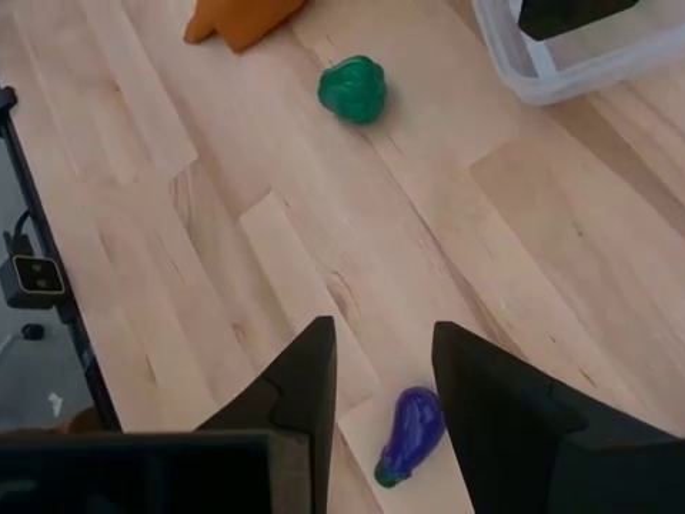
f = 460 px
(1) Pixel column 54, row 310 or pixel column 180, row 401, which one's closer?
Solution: pixel column 180, row 401
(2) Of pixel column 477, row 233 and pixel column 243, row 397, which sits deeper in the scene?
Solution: pixel column 477, row 233
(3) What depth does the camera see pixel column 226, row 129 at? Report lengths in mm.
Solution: 437
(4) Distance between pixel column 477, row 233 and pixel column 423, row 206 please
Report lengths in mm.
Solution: 46
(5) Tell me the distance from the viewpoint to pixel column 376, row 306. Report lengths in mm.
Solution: 357
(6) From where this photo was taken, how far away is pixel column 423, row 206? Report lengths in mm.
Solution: 357
